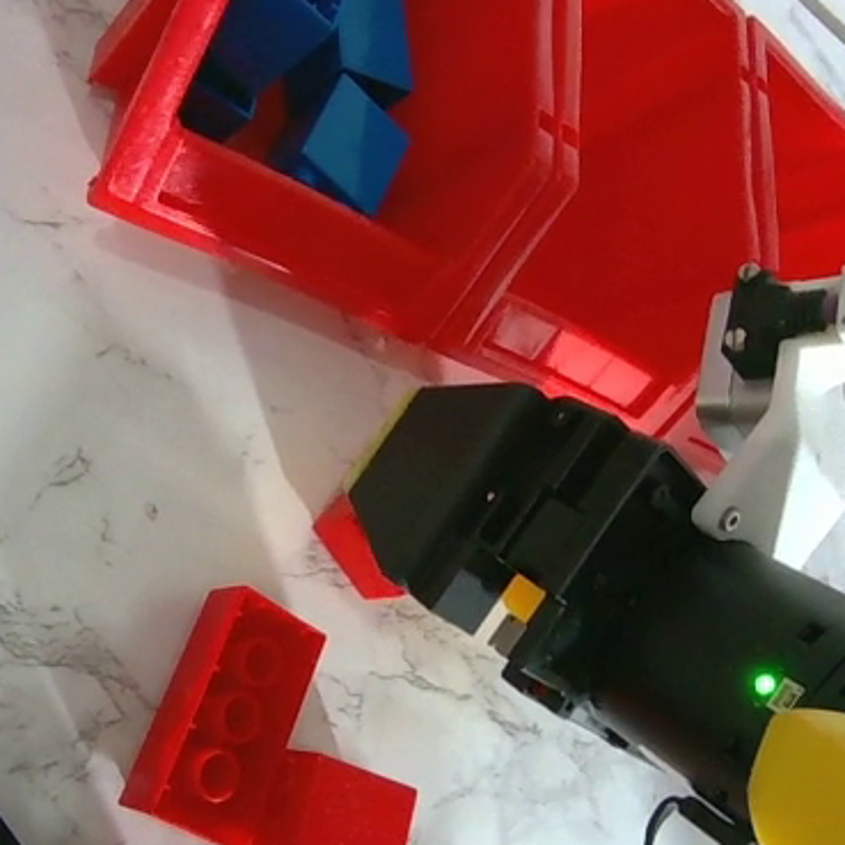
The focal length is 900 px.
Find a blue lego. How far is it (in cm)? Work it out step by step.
Pixel: (346, 149)
Endpoints: (304, 119), (398, 168)
Size in pixels = sqrt((398 - 304)^2 + (168 - 119)^2) = 106 px
Physical size: about 3.5 cm
Distance = focal length * physical size / size in pixels = 900 * 3.5 / 106 = 29.7 cm
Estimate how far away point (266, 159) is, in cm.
29.3
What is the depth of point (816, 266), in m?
0.423
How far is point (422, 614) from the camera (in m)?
0.313
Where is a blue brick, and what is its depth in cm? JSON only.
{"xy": [280, 17], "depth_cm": 24.0}
